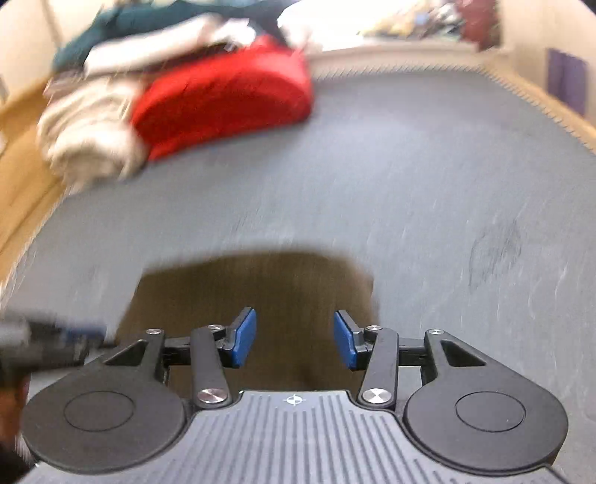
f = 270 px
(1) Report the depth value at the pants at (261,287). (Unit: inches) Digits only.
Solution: 11.3
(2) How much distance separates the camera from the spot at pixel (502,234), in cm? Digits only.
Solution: 34.4
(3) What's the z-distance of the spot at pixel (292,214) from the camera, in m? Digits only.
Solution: 0.495
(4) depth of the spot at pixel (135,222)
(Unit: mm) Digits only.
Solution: 632
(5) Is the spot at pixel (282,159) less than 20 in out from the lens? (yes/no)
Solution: No
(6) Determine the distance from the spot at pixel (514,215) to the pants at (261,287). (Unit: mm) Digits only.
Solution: 420
